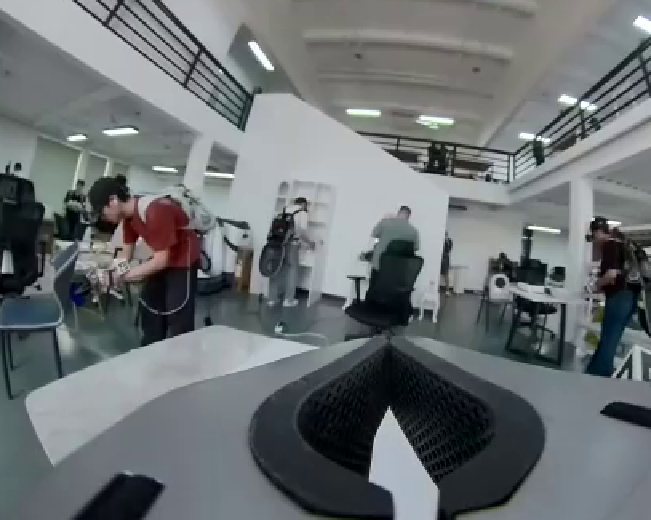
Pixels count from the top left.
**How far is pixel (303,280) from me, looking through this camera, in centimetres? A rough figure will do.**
375 cm from the camera.

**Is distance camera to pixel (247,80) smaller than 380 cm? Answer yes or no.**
No

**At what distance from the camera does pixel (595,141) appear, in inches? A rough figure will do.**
It's roughly 58 in from the lens.

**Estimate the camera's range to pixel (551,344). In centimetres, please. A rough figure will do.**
About 213 cm from the camera.

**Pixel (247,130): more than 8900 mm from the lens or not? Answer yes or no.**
No

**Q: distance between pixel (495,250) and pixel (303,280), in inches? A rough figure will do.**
approx 176 in

